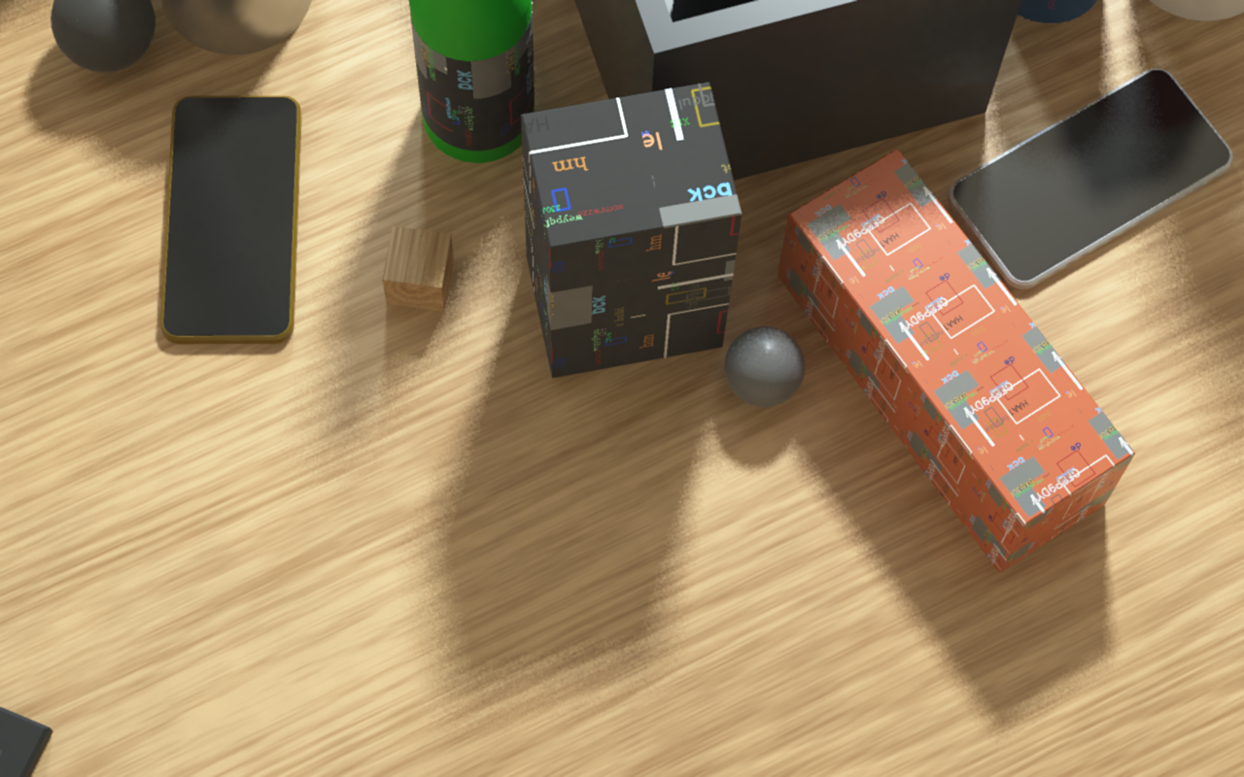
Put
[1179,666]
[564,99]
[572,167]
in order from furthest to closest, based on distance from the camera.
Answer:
[564,99] > [1179,666] > [572,167]

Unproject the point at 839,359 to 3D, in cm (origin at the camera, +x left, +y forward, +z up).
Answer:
(-11.7, 137.8, 1.5)

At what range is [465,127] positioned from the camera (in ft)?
4.524

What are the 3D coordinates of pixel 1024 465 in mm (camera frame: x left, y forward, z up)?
(-200, 1273, -38)

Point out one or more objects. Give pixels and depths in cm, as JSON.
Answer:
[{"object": "box", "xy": [950, 360], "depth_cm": 129.3}, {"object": "ball", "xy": [764, 366], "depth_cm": 133.1}]

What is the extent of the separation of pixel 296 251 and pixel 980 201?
374 mm

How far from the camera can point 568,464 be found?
4.440 feet

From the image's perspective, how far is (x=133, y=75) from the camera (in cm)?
143.4

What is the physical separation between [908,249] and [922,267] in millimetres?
13

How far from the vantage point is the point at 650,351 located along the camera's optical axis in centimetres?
136.3

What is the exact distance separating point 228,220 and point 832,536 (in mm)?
368

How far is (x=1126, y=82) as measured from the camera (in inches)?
56.56

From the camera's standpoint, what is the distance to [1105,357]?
1382 millimetres

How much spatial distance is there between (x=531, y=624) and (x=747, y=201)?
10.58 inches

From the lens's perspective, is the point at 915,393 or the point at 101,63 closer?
the point at 915,393

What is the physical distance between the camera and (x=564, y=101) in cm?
143.3

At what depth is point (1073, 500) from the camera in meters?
1.285

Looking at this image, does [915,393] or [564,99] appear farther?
[564,99]
